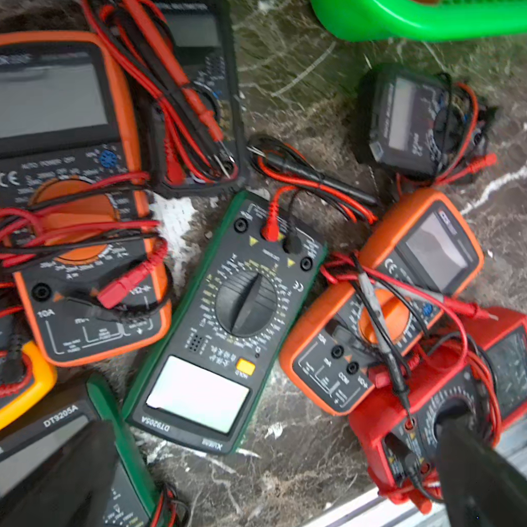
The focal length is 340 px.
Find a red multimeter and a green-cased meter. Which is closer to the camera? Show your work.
Red multimeter: at (443, 381), depth ≈ 26.0 cm
Green-cased meter: at (200, 383), depth ≈ 23.5 cm
Compare the depths: 23.5 < 26.0
Answer: green-cased meter
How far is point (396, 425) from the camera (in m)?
0.251
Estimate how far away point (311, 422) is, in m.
0.292
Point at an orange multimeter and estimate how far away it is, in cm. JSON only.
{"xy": [40, 85], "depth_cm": 18.0}
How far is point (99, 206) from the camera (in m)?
0.191
